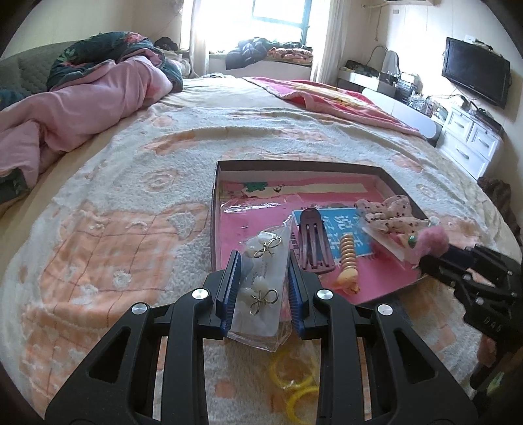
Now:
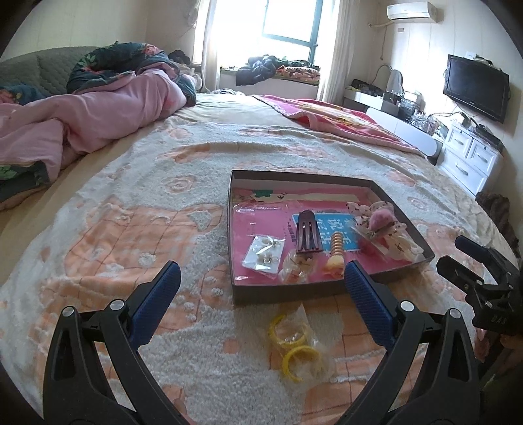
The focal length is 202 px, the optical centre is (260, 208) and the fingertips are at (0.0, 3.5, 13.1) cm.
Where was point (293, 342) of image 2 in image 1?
[298, 384]
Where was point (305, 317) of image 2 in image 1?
[313, 354]
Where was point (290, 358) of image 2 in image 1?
[296, 402]
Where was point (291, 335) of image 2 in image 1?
[297, 377]
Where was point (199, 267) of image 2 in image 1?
[180, 290]
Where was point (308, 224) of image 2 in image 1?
[313, 226]
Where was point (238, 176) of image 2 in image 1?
[226, 167]
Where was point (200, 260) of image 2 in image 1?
[182, 280]
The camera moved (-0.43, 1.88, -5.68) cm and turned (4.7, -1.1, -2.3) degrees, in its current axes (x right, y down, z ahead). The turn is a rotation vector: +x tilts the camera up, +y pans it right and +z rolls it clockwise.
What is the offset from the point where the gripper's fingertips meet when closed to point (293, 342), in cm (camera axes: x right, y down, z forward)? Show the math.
Match in image 1: (298, 384)
Lens distortion: too large to triangulate
Estimated depth ~ 14.8 cm
Right of the camera ~ 2.8 cm
Down from the camera ~ 11.8 cm
From the fingertips = (right, down, depth) - fingertips = (2.8, 11.8, 14.8) - (0.0, 3.5, 13.1) = (2.8, 8.3, 1.7) cm
Between the fingers? no
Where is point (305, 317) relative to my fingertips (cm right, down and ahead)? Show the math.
Match in image 1: (313, 354)
Lens distortion: too large to triangulate
Estimated depth ~ 16.9 cm
Right of the camera ~ 4.2 cm
Down from the camera ~ 10.4 cm
From the fingertips = (right, down, depth) - fingertips = (4.2, 10.4, 16.9) - (0.0, 3.5, 13.1) = (4.2, 6.9, 3.8) cm
Between the fingers? no
